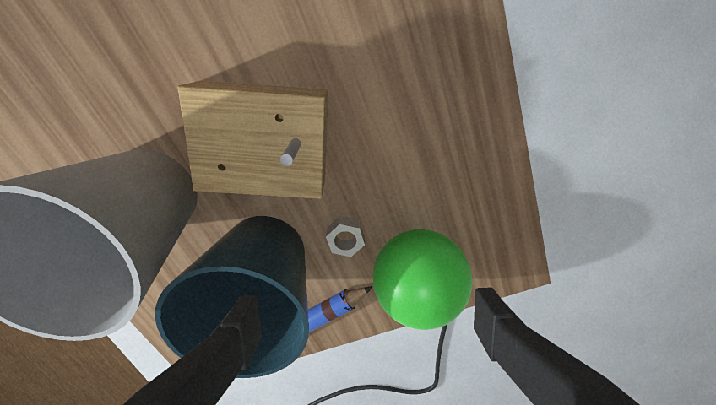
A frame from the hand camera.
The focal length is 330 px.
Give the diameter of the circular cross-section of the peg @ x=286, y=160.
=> 6 mm.
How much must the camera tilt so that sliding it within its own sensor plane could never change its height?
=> 26°.
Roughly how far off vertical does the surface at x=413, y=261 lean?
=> 30°.
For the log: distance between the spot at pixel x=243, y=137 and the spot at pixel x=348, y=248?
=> 110 mm.
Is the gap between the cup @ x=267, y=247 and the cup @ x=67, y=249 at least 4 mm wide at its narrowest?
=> Yep.
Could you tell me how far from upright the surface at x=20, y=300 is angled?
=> 8°.
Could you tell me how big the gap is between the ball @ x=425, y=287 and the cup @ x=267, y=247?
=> 46 mm.
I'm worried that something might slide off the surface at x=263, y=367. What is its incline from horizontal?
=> 80°.
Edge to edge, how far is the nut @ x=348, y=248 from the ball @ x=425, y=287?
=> 13 mm.
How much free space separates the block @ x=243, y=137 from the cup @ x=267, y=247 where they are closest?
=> 27 mm.
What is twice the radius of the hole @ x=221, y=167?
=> 5 mm.
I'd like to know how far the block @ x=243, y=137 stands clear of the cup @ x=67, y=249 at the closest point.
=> 12 mm.
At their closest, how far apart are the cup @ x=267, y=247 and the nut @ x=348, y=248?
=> 20 mm.
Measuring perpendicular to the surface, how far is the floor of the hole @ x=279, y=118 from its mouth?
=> 9 mm.
